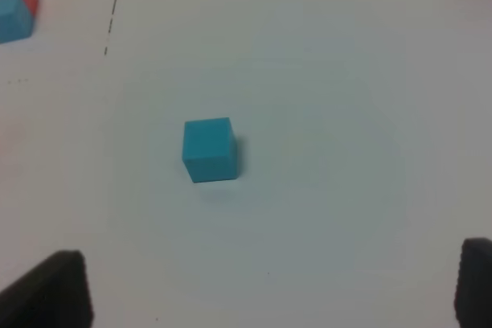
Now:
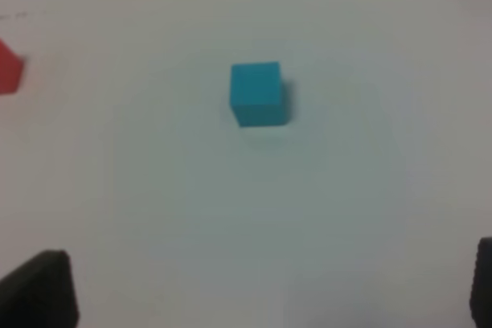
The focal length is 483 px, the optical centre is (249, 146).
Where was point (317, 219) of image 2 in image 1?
[266, 265]
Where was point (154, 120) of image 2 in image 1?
[111, 177]
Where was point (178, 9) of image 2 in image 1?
[138, 76]
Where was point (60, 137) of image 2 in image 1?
[17, 197]
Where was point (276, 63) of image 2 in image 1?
[227, 118]
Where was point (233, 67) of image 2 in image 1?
[185, 124]
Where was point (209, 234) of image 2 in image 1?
[161, 285]
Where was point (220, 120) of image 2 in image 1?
[175, 174]
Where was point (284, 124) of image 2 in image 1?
[236, 176]
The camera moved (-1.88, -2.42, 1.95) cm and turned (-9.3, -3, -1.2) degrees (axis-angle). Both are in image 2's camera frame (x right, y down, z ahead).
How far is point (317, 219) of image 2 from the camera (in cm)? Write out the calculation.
Same point in image 1: (266, 265)
Lens distortion: small
With the camera's turn undone = (266, 265) rotated by (9.3, 3, 1.2) degrees = (289, 185)
Disparity in y = 185 - 219 = -34 px
Pixels from centre = 185 - 146 = 39 px
Depth = (focal length × move down - pixels from centre × move ahead) / disparity = (483 × (-2.42) - 39 × 1.95) / (-34) = (-1168.86 - 76.05) / (-34) = -1244.91 / (-34) = 36.6 cm
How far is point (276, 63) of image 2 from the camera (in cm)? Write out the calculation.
Same point in image 1: (227, 118)
Lens distortion: small
With the camera's turn undone = (227, 118) rotated by (9.3, 3, 1.2) degrees = (254, 38)
Disparity in y = 38 - 63 = -25 px
Pixels from centre = 38 - 146 = -108 px
Depth = (focal length × move down - pixels from centre × move ahead) / disparity = (483 × (-2.42) - (-108) × 1.95) / (-25) = (-1168.86 - (-210.6)) / (-25) = -958.26 / (-25) = 38.3 cm
